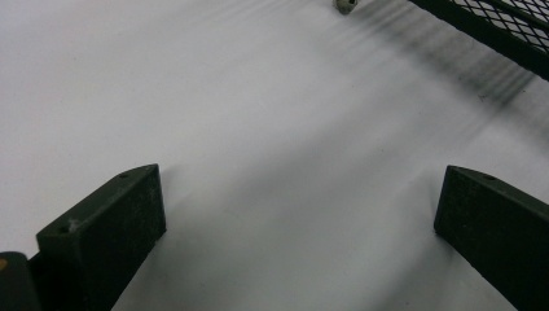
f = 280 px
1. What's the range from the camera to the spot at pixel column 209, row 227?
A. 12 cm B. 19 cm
A
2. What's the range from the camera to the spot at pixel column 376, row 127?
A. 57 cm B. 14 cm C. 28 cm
B
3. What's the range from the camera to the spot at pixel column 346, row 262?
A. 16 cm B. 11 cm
B
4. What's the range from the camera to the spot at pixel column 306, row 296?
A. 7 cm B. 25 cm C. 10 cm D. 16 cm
C
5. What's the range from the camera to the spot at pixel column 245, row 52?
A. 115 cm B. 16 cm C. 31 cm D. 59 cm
B
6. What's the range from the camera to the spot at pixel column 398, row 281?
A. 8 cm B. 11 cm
B
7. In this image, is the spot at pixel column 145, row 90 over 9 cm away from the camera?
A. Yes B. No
A
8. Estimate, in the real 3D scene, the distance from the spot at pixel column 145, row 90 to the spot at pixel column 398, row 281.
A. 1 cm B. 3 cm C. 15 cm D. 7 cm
C
